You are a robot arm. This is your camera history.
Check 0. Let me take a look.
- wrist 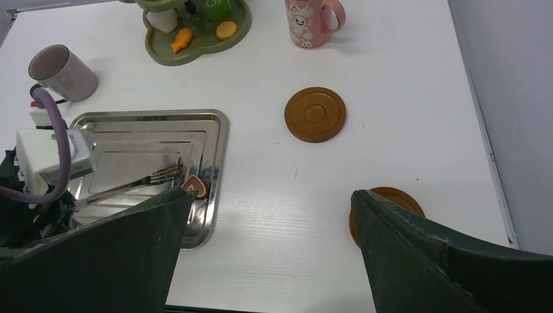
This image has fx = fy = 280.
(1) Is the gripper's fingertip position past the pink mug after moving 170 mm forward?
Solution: no
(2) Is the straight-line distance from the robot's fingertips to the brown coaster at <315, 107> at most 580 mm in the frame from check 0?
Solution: yes
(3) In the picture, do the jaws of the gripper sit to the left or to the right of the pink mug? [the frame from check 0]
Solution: left
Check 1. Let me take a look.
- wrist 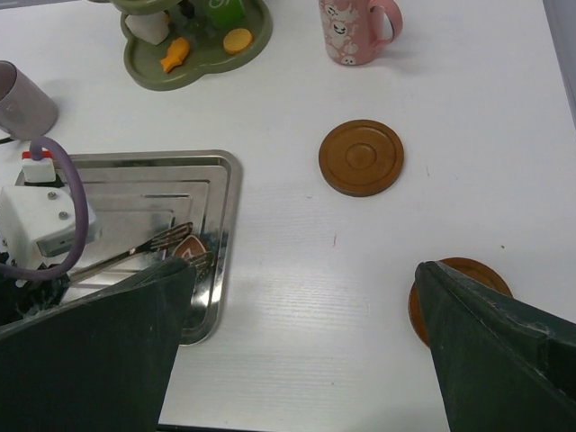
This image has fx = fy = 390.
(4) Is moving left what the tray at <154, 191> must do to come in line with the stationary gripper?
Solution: no
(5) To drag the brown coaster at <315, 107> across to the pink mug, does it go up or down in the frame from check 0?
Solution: up
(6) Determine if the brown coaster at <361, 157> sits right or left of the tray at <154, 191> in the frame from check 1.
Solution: right
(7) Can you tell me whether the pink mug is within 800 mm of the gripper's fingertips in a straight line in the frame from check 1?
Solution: yes
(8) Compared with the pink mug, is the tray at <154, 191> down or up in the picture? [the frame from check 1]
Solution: down
